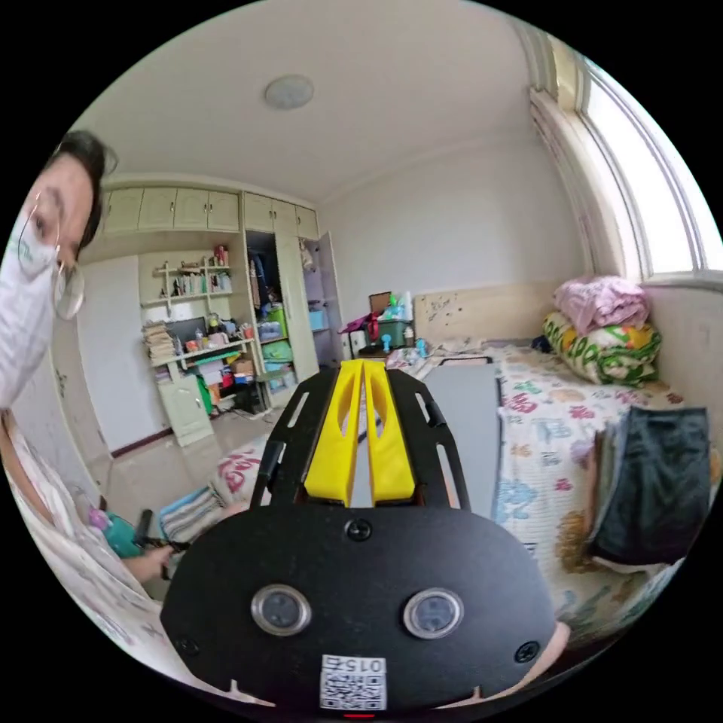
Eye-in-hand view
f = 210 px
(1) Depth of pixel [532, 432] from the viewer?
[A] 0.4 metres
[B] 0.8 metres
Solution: A
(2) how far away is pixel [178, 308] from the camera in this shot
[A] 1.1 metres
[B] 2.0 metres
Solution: B
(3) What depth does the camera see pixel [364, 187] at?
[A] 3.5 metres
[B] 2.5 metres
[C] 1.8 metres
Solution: B
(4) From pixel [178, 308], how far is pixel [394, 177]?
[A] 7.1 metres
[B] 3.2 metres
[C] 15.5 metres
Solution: B
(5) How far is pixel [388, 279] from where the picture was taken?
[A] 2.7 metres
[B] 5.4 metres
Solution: A
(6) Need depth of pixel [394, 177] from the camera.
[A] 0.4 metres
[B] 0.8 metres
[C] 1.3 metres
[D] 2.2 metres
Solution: D
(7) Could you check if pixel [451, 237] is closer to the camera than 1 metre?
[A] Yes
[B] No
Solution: B
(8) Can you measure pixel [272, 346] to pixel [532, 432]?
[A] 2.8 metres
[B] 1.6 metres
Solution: A
